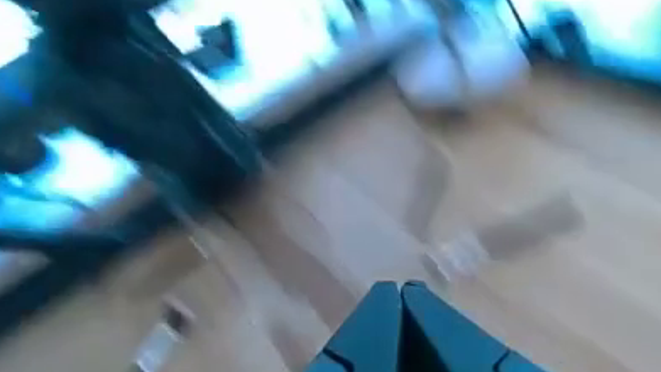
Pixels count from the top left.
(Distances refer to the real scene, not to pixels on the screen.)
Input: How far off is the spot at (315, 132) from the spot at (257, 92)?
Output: 13.3cm
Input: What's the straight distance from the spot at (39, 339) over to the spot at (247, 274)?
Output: 23.5cm
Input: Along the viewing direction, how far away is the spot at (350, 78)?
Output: 70.5cm
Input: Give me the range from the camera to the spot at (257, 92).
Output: 75.9cm
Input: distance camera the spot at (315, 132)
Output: 67.5cm
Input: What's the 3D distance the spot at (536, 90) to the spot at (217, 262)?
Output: 37.7cm
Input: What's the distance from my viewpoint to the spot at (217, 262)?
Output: 55.3cm
